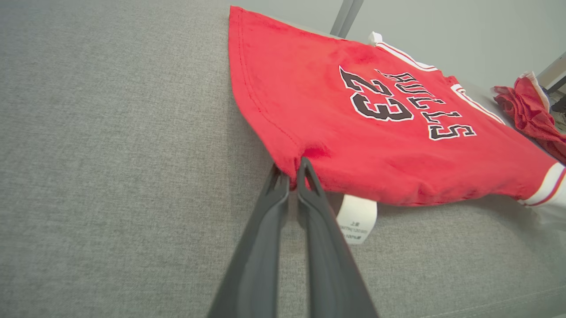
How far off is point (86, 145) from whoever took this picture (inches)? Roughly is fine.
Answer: The camera is 5 inches from point (86, 145).
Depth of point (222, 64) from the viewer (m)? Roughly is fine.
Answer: 0.22 meters, roughly.
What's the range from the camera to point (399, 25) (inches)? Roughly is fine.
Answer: Roughly 28 inches.
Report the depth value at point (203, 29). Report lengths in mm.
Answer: Around 255 millimeters.
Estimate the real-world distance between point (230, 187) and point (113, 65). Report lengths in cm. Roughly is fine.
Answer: Roughly 15 centimeters in a straight line.
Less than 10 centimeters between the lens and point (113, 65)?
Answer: No.
